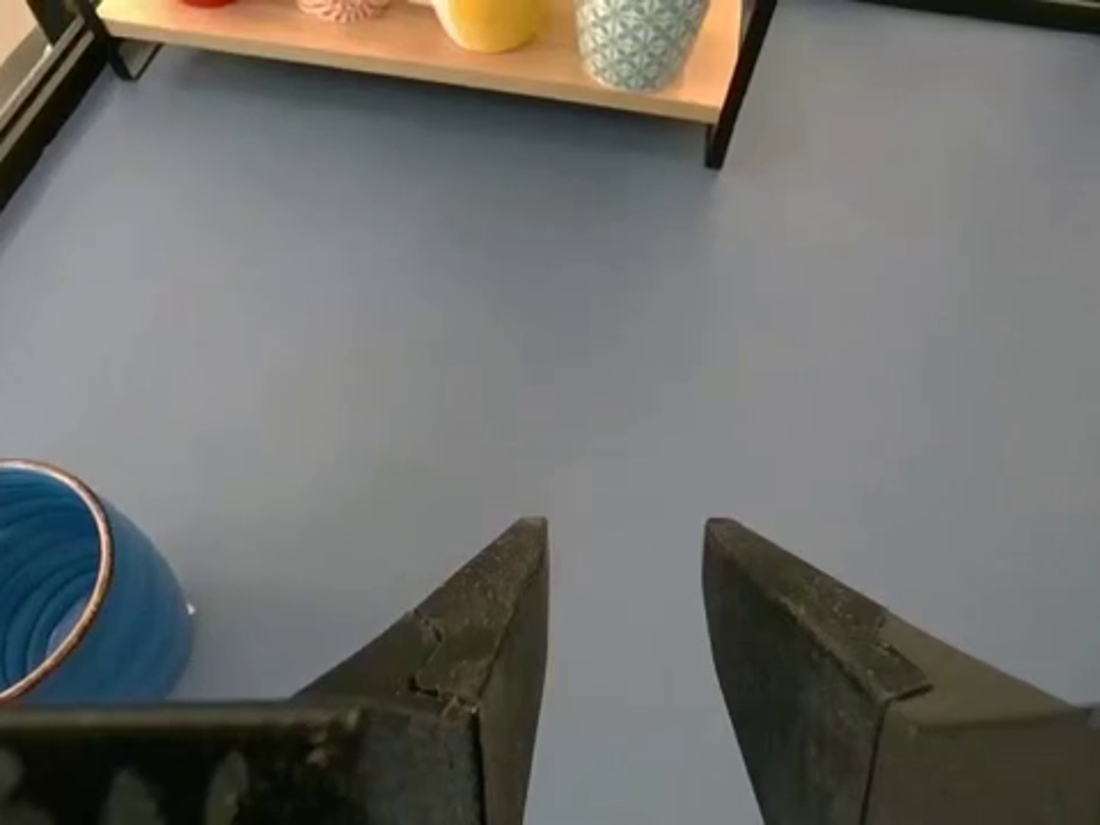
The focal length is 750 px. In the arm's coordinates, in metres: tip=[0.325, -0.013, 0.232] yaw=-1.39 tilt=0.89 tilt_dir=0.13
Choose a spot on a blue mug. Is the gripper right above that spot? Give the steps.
Blue mug: pixel (1, 592)
Where the gripper would land: (556, 754)
Offset right in the image ≈ -0.219 m
Offset up in the image ≈ 0.050 m
Image right, in the arm's axes = (cos(yaw), sin(yaw)) = (cos(-1.39), sin(-1.39)) = (0.180, -0.984)
Image up, in the arm's axes = (-sin(yaw), cos(yaw)) = (0.984, 0.180)
Move = offset right × image right + offset up × image up = -0.219 × (0.180, -0.984) + 0.050 × (0.984, 0.180) = (0.010, 0.224) m
New position = tip + move = (0.325, -0.013) + (0.010, 0.224) = (0.335, 0.211) m
Length of the move = √(0.010² + 0.224²) = 0.224 m
Lined up (within 0.02 m)? 0.224 ≥ 0.02, so no
